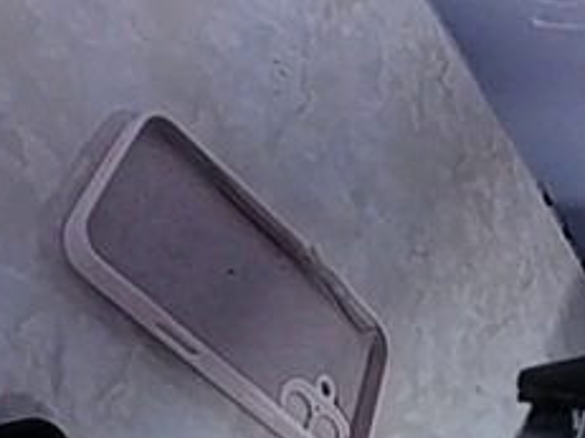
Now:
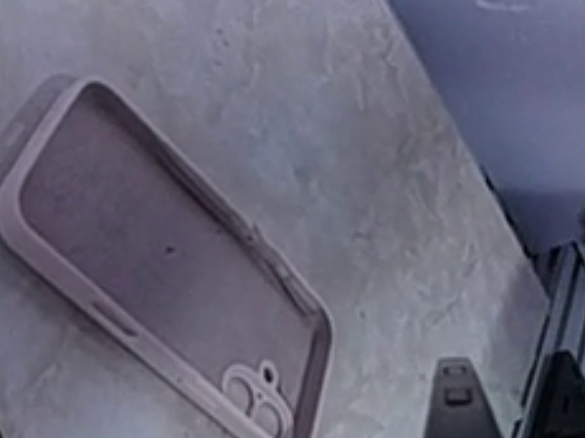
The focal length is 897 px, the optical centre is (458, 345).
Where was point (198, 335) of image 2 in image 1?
[258, 352]
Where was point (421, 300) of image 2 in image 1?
[477, 314]
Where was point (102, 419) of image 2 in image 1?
[167, 430]
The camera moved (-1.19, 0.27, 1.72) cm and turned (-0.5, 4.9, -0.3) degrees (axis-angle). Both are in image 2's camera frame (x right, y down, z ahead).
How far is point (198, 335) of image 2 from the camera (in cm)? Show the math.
Same point in image 1: (258, 352)
Lens distortion: too large to triangulate
Depth by eye ~ 31.1 cm
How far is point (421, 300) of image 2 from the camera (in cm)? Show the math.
Same point in image 1: (477, 314)
Lens distortion: small
With the camera's turn undone = (477, 314) rotated by (0.5, -4.9, 0.3) degrees = (400, 306)
Disparity in x = 400 - 421 = -21 px
Pixels from centre = 400 - 458 = -58 px
Depth = (focal length * move right - pixels from centre * move ahead) / disparity = (897 * (-1.19) - (-58) * 1.72) / (-21) = (-1067.43 - (-99.76)) / (-21) = -967.67 / (-21) = 46.1 cm
